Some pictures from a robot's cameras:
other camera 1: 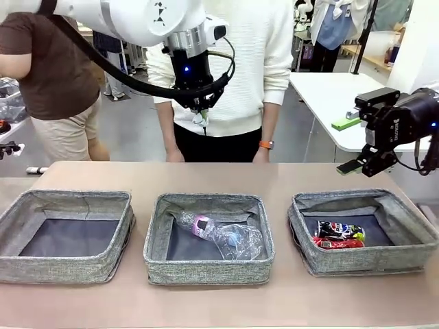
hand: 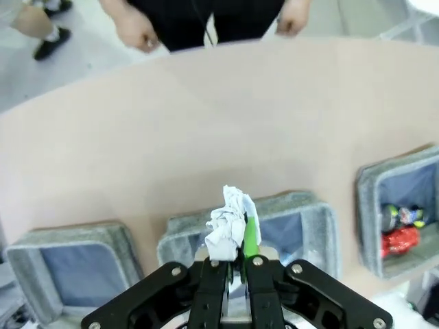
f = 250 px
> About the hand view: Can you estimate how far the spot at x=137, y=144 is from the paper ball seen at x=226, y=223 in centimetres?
33.2
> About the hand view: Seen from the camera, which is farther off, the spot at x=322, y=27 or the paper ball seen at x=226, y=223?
spot at x=322, y=27
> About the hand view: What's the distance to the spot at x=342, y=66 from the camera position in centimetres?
41.4
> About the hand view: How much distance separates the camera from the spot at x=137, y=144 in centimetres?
41.8
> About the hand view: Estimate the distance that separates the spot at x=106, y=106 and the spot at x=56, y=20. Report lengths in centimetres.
149.9
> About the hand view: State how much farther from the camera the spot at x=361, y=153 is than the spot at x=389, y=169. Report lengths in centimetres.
6.3
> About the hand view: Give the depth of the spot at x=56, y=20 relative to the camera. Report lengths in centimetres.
120.5
